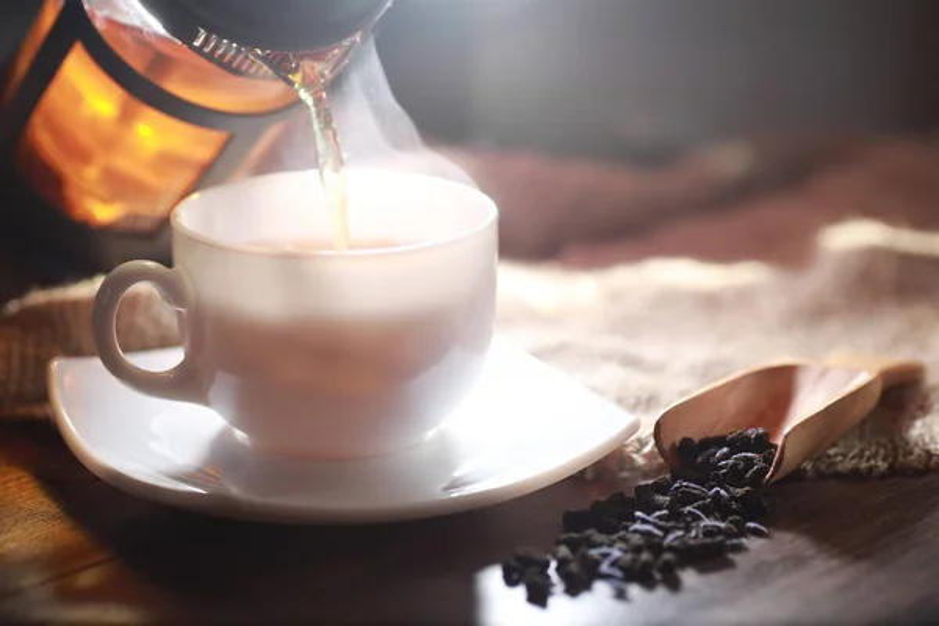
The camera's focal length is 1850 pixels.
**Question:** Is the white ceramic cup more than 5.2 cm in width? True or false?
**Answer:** true

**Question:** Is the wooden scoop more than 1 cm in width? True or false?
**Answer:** true

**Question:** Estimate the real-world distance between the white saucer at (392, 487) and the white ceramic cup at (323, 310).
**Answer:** 5.0 cm

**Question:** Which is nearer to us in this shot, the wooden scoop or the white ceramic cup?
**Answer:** It looks like the white ceramic cup is nearer.

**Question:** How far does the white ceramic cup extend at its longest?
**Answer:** About 10.4 cm, I think.

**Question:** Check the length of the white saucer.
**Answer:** Somewhere around 15.1 cm.

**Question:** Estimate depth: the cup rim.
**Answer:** 46.4 cm.

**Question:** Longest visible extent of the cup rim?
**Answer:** 8.8 cm or so.

